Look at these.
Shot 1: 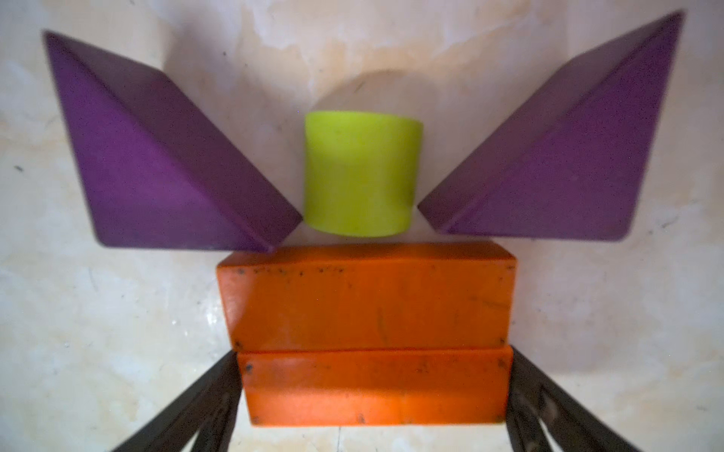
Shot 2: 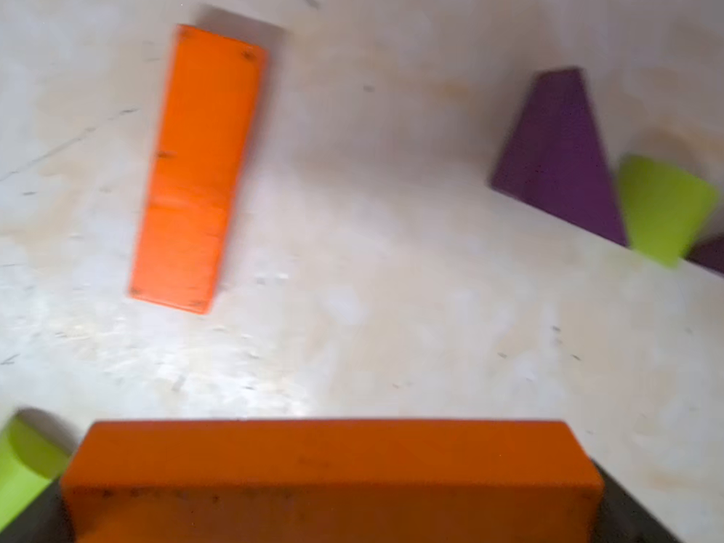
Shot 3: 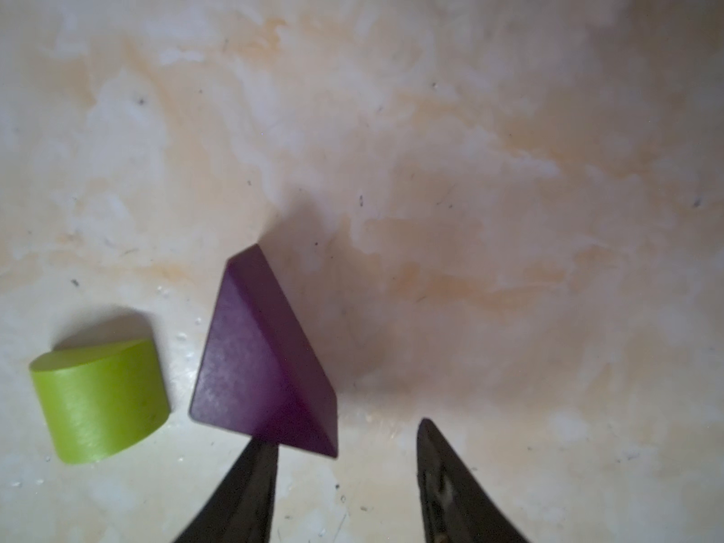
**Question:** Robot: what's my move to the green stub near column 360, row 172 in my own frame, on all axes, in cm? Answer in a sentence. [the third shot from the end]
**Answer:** Move the gripper 0.1 cm to the left, 6.9 cm up and 0.2 cm forward.

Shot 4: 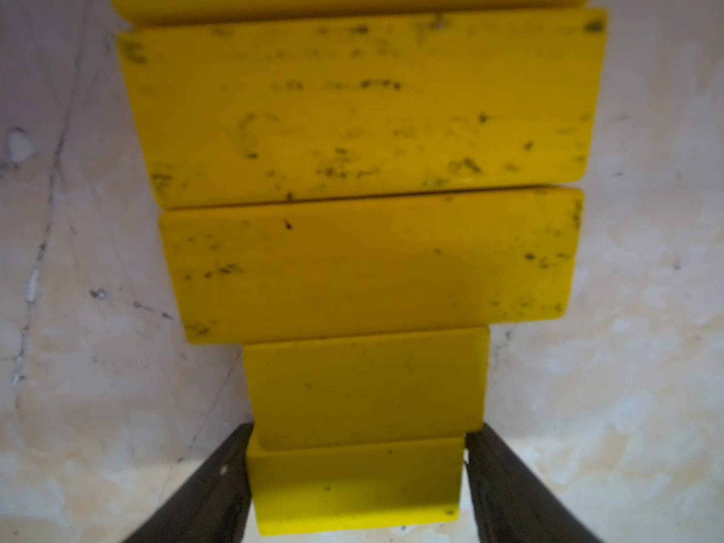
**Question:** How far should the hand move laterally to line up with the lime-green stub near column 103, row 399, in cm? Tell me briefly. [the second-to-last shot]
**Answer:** About 7.3 cm to the left.

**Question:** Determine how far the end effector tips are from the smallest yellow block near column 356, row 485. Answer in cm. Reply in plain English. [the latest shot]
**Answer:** Around 1.2 cm to the smallest yellow block near column 356, row 485.

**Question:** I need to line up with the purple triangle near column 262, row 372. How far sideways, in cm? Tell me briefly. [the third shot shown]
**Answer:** Just about 2.1 cm to the left.

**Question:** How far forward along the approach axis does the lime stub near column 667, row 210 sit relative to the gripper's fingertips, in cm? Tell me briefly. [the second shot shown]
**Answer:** About 9.6 cm, forward only.

